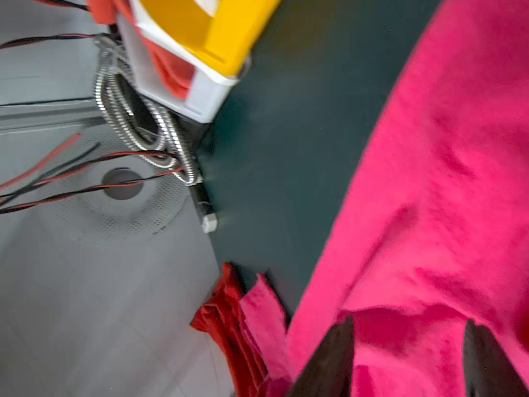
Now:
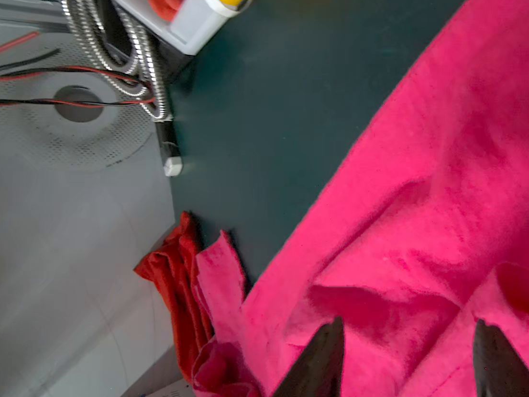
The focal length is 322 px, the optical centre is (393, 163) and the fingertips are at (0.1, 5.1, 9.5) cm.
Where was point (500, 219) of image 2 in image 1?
[482, 229]
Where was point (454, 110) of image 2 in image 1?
[423, 140]
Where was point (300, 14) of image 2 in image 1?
[290, 71]
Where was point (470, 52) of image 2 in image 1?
[428, 89]
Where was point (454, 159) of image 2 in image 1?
[431, 183]
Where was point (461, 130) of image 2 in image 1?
[432, 157]
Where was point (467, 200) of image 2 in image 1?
[449, 217]
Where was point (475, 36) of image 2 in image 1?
[430, 74]
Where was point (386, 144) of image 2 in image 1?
[378, 177]
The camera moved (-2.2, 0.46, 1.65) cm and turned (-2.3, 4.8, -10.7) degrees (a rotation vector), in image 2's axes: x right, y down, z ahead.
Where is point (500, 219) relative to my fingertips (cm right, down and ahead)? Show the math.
In image 1: (482, 229)
Lens distortion: small
Corrected for the turn = (482, 229) rotated by (2.3, -4.8, 10.7) degrees = (441, 227)
Shift in x = 441 - 500 = -59 px
Pixels from centre = 441 - 393 = 48 px
Depth = (focal length * move right - pixels from centre * move ahead) / shift = (322 * (-2.2) - 48 * 1.65) / (-59) = (-708.4 - 79.2) / (-59) = -787.6 / (-59) = 13.3 cm
Right of the camera: about 4.4 cm
Down from the camera: about 2.1 cm
Offset = (right, down, depth) - fingertips = (4.4, 2.1, 13.3) - (0.1, 5.1, 9.5) = (4.3, -3.0, 3.8) cm
Between the fingers? no
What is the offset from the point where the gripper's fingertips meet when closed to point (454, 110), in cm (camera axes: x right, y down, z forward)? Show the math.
In image 1: (423, 140)
Lens distortion: small
Corrected for the turn = (423, 140) rotated by (2.3, -4.8, 10.7) degrees = (401, 131)
Shift in x = 401 - 454 = -53 px
Pixels from centre = 401 - 393 = 8 px
Depth = (focal length * move right - pixels from centre * move ahead) / shift = (322 * (-2.2) - 8 * 1.65) / (-53) = (-708.4 - 13.2) / (-53) = -721.6 / (-53) = 13.6 cm
Right of the camera = (x - centre x) * depth / focal length = (454 - 393) * 13.6 / 322 = 2.6 cm
Down from the camera = (y - centre y) * depth / focal length = (110 - 163) * 13.6 / 322 = -2.2 cm
Offset = (right, down, depth) - fingertips = (2.6, -2.2, 13.6) - (0.1, 5.1, 9.5) = (2.5, -7.3, 4.1) cm
Between the fingers? no
